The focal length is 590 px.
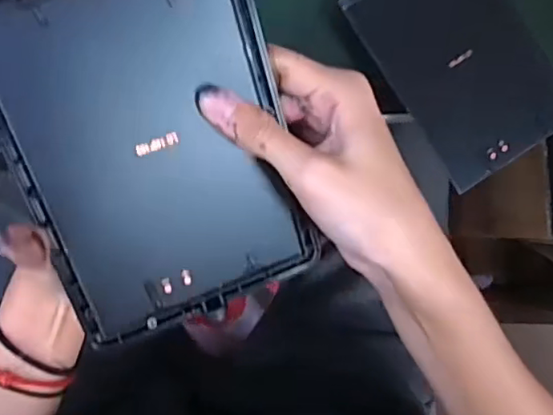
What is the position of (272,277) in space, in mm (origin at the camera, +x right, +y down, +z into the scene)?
(-2, 35, 296)

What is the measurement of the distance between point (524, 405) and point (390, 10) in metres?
0.256

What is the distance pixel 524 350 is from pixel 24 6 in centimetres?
60.8

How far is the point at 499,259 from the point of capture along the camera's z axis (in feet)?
3.063

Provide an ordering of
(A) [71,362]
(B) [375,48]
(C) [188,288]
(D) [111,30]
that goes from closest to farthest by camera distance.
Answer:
1. (D) [111,30]
2. (C) [188,288]
3. (A) [71,362]
4. (B) [375,48]

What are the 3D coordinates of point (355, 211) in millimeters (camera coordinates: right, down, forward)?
(34, 2, 256)

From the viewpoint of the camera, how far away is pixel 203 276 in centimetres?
28.6

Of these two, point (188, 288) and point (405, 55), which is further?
point (405, 55)

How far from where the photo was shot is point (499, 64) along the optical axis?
41.4 centimetres

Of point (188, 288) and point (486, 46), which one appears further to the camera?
point (486, 46)

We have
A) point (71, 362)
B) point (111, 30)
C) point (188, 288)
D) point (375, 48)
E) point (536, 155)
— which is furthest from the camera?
point (536, 155)

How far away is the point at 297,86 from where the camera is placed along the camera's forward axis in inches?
10.59

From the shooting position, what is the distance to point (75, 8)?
233mm

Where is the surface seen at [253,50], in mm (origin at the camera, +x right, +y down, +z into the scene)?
(-10, -69, 257)

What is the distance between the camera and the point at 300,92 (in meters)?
0.270

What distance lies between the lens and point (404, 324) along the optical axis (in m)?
0.307

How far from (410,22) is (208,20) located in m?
0.196

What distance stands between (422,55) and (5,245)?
298 millimetres

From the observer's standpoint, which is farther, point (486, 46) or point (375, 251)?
point (486, 46)

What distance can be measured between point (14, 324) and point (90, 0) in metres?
0.184

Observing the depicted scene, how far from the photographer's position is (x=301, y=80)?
269 mm

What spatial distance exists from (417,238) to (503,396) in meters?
0.109

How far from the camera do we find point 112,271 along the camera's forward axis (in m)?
0.269
